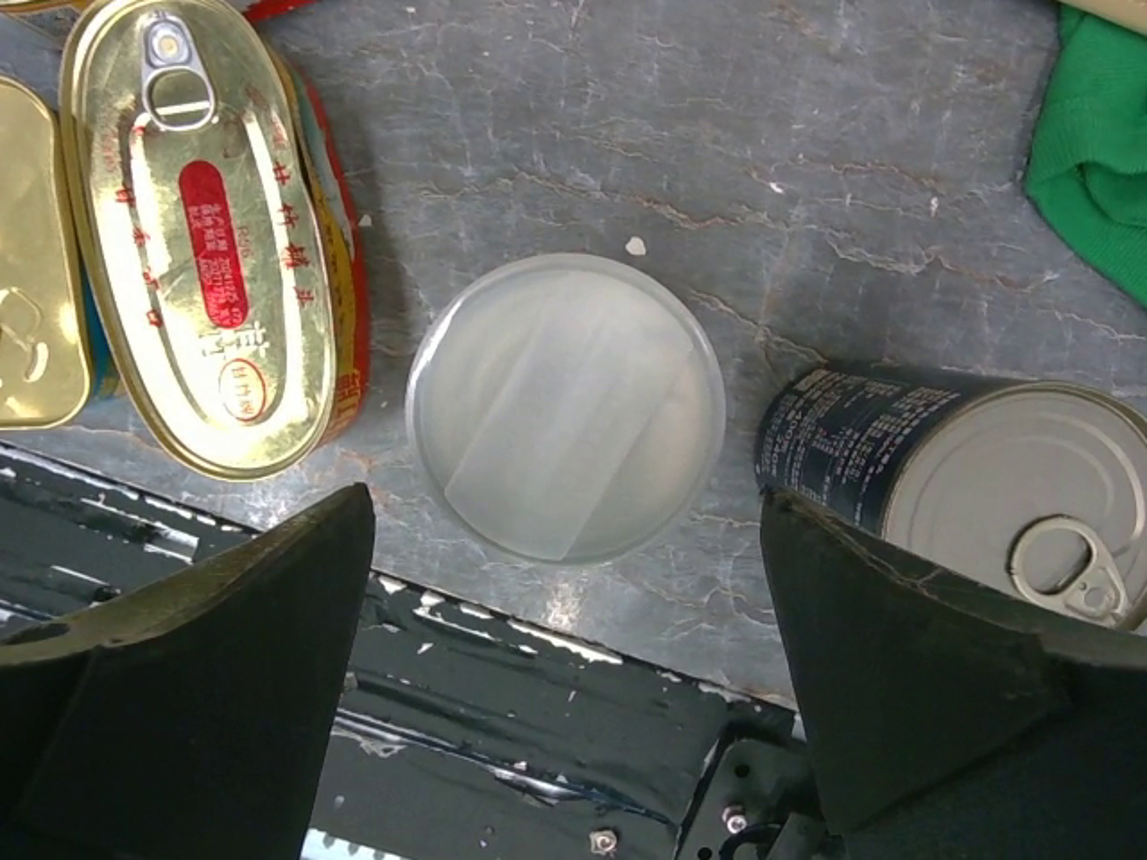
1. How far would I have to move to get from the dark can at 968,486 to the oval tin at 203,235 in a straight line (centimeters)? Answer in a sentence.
The Euclidean distance from the dark can at 968,486 to the oval tin at 203,235 measures 22.4 centimeters.
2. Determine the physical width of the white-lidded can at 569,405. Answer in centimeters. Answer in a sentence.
The real width of the white-lidded can at 569,405 is roughly 6.4 centimeters.
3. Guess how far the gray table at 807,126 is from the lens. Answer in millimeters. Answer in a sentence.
From where the picture was taken, the gray table at 807,126 is about 251 millimeters away.
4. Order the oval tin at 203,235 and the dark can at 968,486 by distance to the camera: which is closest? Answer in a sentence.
Of the oval tin at 203,235 and the dark can at 968,486, nearest the camera position is the dark can.
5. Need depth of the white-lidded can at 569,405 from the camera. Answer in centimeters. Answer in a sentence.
The z-distance from the camera to the white-lidded can at 569,405 is 14.1 centimeters.
